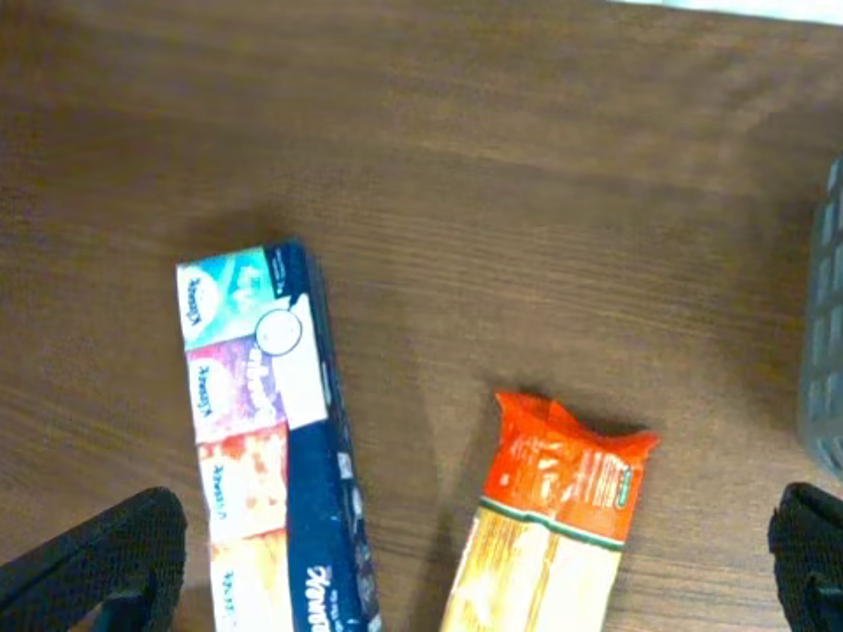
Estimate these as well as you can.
the long orange-topped pasta packet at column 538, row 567 left or right of hand - Right.
the long orange-topped pasta packet forward separation from the gripper tips along the approach axis - 0.143m.
